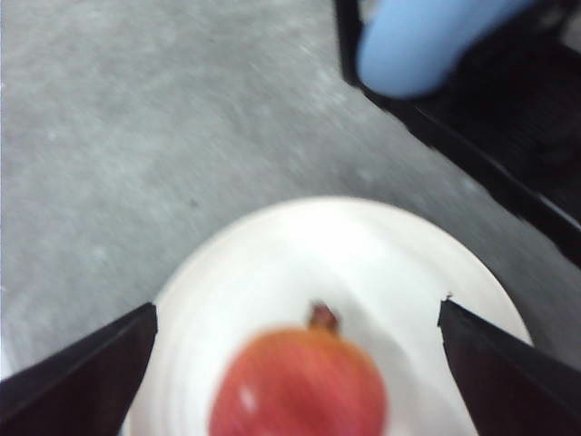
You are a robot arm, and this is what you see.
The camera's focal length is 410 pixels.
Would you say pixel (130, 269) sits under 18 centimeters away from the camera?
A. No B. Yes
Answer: A.
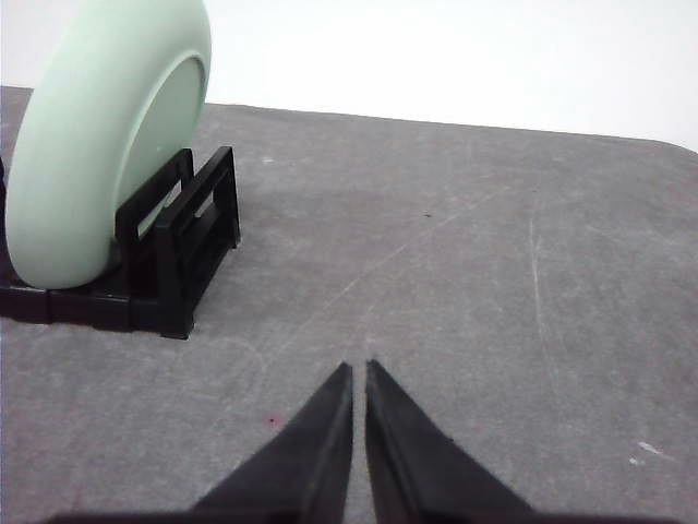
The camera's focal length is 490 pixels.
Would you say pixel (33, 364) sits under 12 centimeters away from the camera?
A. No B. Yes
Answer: A.
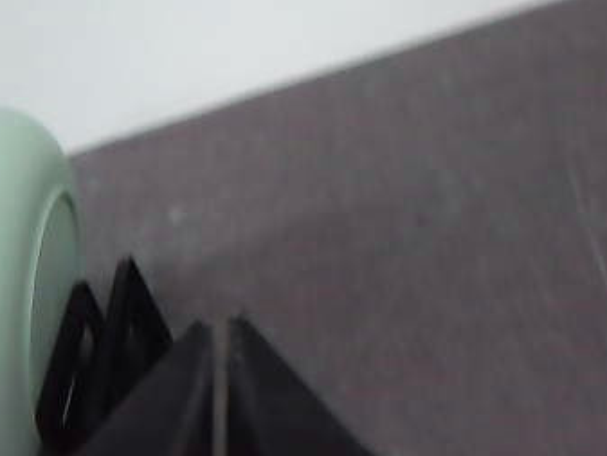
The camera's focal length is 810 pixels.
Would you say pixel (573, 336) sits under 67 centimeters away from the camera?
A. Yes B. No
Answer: A.
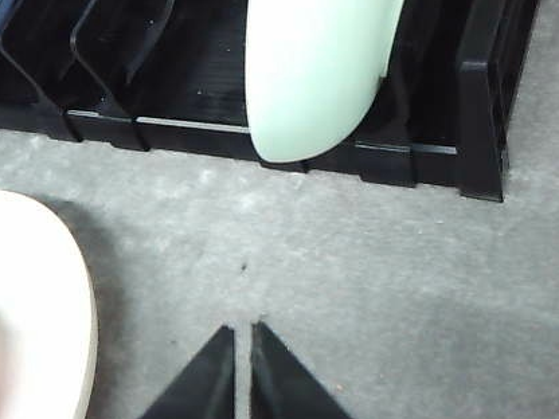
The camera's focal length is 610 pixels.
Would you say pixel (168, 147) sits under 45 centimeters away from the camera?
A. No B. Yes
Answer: B.
